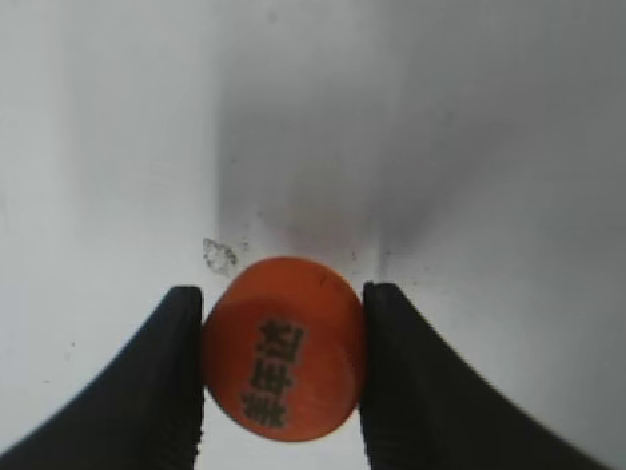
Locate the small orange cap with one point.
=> (283, 346)
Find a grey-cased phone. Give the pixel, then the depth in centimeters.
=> I'd need a view that shows the grey-cased phone, and this one doesn't.
